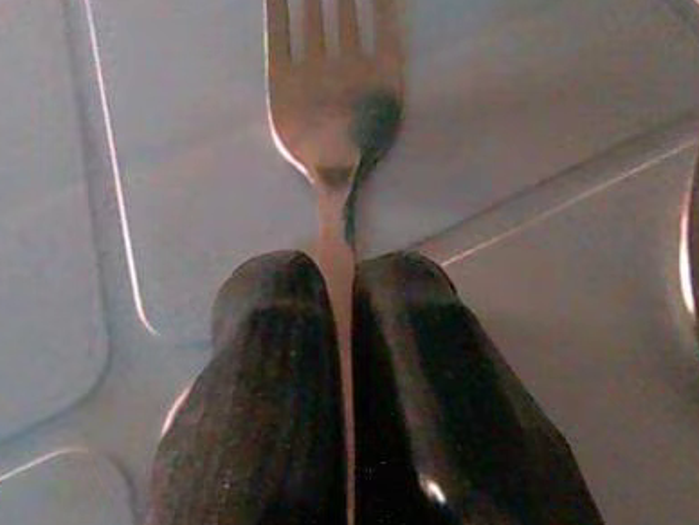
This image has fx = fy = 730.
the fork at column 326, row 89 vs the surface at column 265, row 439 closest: The surface at column 265, row 439
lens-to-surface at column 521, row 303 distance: 10 cm
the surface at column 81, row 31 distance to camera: 14 cm
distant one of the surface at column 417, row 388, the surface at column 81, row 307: The surface at column 81, row 307
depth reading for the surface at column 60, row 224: 12 cm
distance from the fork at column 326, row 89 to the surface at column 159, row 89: 3 cm
